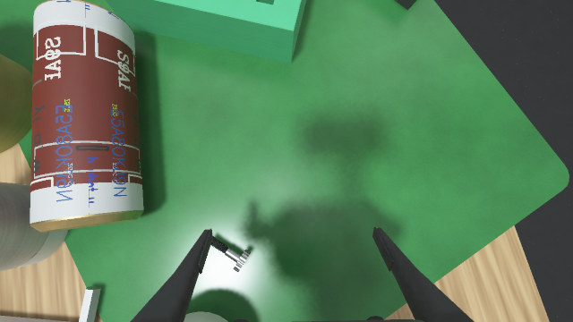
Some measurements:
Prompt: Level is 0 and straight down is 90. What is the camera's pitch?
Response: 80 degrees

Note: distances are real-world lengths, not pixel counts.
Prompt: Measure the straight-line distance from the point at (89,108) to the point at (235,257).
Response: 0.12 m

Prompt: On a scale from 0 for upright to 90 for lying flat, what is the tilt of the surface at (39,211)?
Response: 71 degrees

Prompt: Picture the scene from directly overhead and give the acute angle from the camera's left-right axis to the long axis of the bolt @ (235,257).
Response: 33 degrees

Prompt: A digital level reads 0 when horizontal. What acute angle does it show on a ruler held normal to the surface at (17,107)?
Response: 0 degrees

